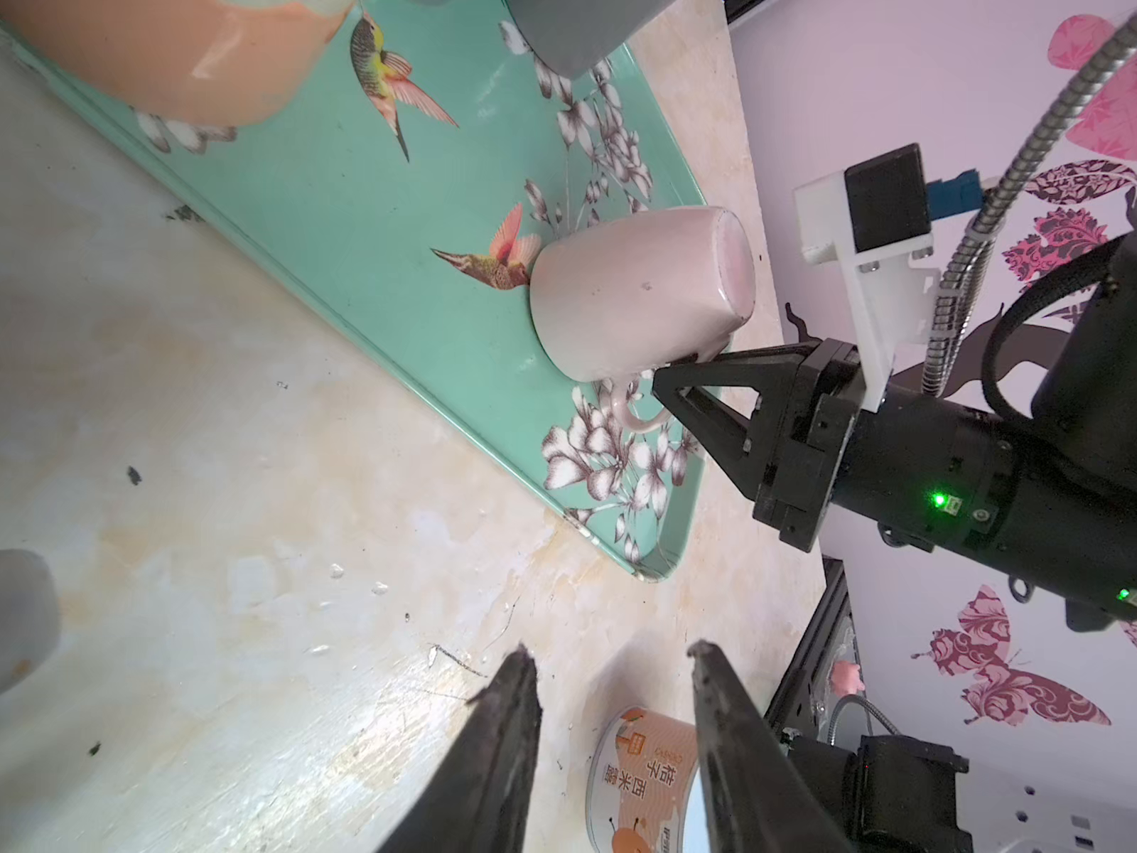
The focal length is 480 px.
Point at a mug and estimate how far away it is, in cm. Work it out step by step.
Location: (642, 288)
Edges: (569, 377), (710, 206)
Span in pixels = sqrt((710 - 569)^2 + (377 - 206)^2) = 222 px
True span: about 11.2 cm
Distance from the camera = focal length * true span / span in pixels = 480 * 11.2 / 222 = 24.2 cm
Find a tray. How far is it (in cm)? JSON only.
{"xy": [372, 226], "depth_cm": 20.2}
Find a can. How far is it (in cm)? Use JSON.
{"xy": [642, 809], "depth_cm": 24.5}
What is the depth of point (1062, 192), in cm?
48.7
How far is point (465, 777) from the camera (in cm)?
6.4
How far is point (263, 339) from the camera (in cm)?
17.0
